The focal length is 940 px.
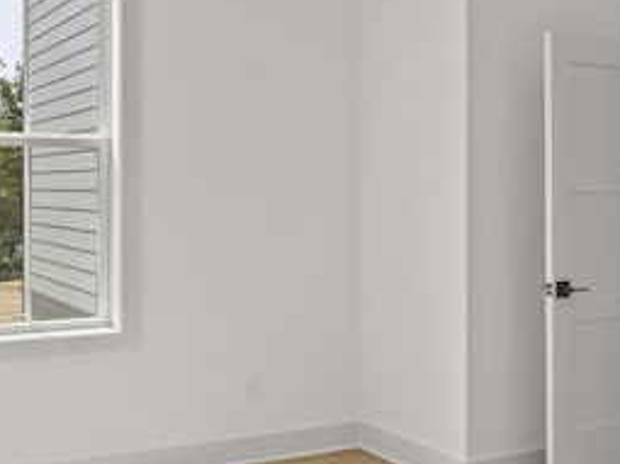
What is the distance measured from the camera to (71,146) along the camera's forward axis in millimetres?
4155

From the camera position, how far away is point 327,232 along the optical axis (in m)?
4.78

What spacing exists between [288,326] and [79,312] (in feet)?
3.41

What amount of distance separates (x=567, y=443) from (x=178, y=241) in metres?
1.92

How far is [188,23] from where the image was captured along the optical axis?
4328 millimetres

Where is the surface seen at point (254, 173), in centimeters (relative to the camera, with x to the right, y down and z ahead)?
(-27, -28, 455)

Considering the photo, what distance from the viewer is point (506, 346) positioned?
4.29 meters

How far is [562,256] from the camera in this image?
4.04m

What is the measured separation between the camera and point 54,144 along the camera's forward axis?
13.5 ft

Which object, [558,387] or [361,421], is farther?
[361,421]

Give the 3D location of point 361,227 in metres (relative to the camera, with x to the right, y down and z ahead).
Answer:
(0.26, -0.03, 4.86)

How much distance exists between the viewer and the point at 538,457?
4.39 metres

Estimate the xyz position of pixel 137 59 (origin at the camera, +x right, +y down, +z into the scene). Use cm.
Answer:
(-78, -78, 420)

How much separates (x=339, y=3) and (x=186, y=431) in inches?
87.9

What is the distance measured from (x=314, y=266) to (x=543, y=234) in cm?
111

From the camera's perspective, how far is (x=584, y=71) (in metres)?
4.09

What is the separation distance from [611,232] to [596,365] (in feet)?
1.93

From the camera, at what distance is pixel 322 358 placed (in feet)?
15.7

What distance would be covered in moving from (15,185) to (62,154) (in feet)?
0.83
